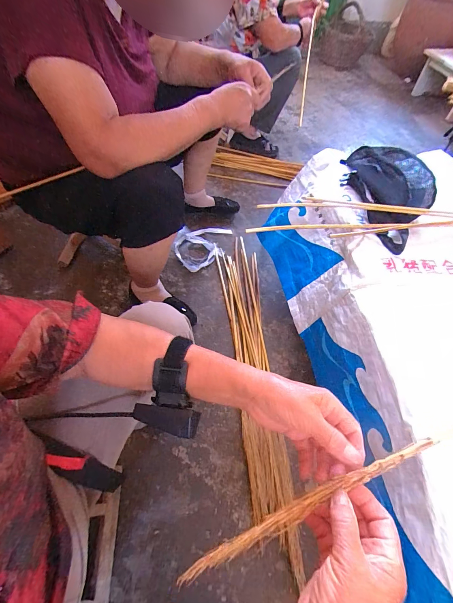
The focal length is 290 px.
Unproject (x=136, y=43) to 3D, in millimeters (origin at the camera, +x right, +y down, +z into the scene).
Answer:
(-182, -522, 576)

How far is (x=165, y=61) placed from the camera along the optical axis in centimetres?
72.9

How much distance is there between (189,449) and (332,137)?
165.7 centimetres

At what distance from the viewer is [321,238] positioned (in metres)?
0.725

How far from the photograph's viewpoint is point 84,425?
38.7 centimetres

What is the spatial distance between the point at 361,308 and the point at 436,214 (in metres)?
0.330

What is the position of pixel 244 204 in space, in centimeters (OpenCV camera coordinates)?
(7.4, -41.0, 120.6)

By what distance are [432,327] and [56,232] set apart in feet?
3.496

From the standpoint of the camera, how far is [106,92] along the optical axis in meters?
0.451

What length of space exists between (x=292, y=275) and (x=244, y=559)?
64.8cm

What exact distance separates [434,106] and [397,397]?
1820 mm

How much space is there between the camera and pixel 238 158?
4.406 feet

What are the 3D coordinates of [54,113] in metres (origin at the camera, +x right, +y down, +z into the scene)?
(-0.263, -0.288, 0.438)

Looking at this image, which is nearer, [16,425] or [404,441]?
[16,425]

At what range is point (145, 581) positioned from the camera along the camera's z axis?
52.9cm

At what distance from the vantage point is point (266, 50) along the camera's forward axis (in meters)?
1.187

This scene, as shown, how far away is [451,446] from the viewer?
415 mm

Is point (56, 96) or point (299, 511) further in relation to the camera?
point (56, 96)

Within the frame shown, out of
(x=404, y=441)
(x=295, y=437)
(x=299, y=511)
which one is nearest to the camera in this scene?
(x=299, y=511)

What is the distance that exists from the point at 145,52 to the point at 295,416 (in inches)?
30.84

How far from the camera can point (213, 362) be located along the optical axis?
1.006ft

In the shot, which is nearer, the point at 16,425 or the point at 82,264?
the point at 16,425

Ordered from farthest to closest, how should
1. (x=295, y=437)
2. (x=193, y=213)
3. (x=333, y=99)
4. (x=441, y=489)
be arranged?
(x=333, y=99) → (x=193, y=213) → (x=441, y=489) → (x=295, y=437)
